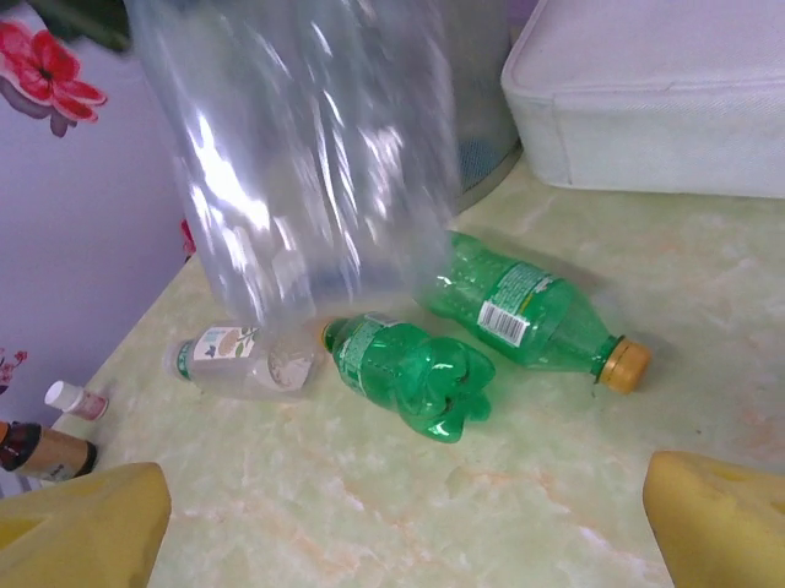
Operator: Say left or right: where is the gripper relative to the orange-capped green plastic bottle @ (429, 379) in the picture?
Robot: left
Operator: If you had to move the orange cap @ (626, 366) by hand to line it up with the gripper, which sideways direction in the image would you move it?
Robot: left
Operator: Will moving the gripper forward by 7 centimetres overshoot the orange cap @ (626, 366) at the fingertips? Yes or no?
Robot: No.
